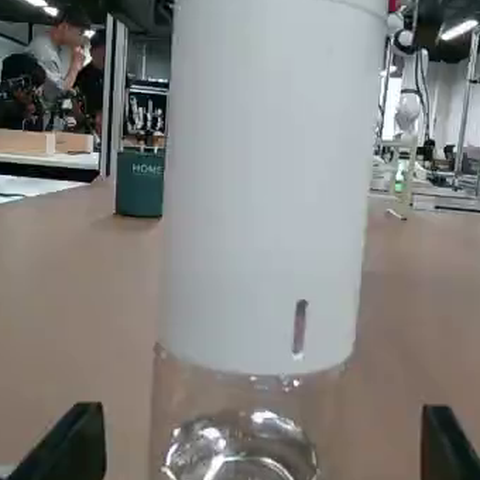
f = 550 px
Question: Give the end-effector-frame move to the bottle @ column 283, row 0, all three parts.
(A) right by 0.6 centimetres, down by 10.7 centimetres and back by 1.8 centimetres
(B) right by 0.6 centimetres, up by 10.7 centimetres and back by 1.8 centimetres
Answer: B

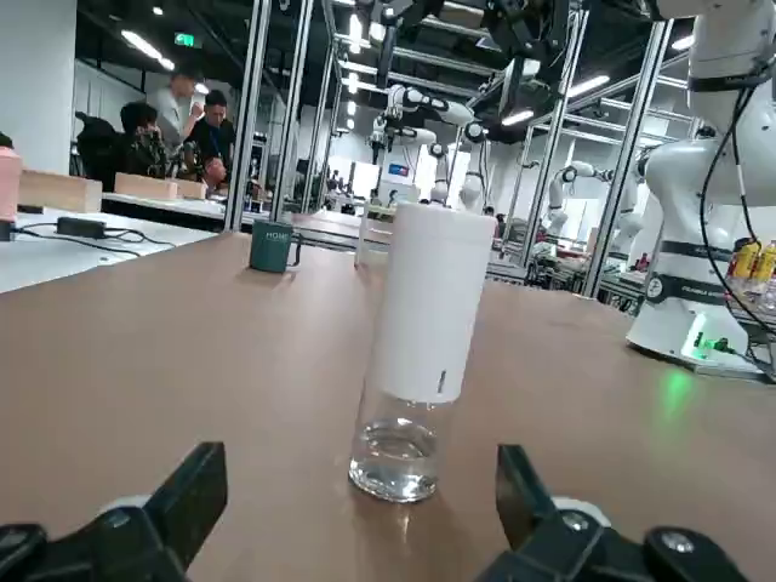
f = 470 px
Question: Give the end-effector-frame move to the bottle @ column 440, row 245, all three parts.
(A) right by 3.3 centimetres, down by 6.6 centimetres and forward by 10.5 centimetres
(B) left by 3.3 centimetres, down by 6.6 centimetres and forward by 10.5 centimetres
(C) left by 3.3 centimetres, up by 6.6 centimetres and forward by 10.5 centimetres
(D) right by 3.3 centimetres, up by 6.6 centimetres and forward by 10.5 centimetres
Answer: D

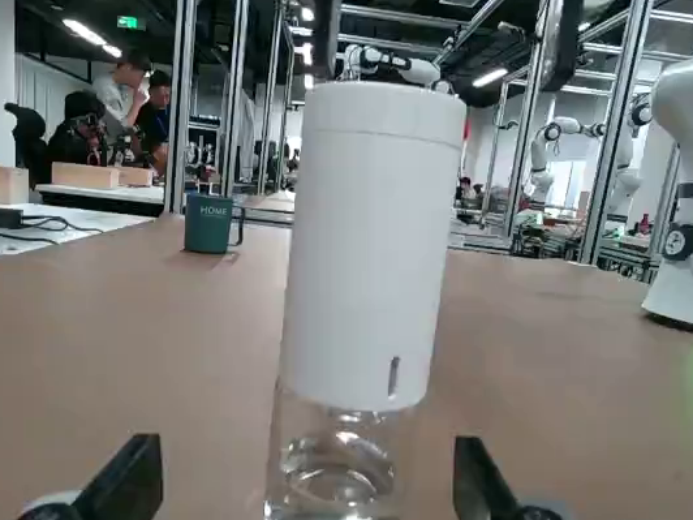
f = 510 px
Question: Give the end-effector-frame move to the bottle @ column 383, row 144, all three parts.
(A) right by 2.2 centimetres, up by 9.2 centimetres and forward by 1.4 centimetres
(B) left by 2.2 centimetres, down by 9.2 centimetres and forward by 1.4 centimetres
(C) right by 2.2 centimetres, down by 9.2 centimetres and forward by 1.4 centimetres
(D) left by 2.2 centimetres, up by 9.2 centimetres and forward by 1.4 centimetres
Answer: A

